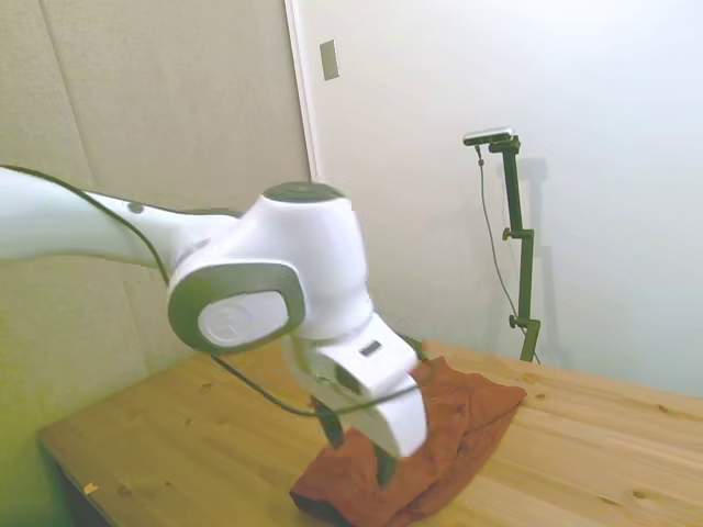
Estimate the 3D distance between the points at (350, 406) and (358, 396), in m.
0.02
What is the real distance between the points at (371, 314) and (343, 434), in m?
0.22
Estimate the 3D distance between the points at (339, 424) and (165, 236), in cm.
31.4
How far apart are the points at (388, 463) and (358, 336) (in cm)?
17.4
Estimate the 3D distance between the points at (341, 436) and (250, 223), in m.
0.33
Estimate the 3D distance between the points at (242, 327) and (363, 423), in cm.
17.3
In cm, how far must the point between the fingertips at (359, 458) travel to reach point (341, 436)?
4.0
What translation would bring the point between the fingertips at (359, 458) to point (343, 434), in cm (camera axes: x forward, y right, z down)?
3.1, -2.1, -1.8
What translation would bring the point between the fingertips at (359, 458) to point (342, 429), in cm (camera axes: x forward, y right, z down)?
2.7, -2.2, -2.5
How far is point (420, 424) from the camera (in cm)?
41.9
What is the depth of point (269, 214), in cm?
35.8
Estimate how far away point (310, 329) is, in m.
0.40
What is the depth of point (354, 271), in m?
0.39
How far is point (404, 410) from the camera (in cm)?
40.1
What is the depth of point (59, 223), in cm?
37.9
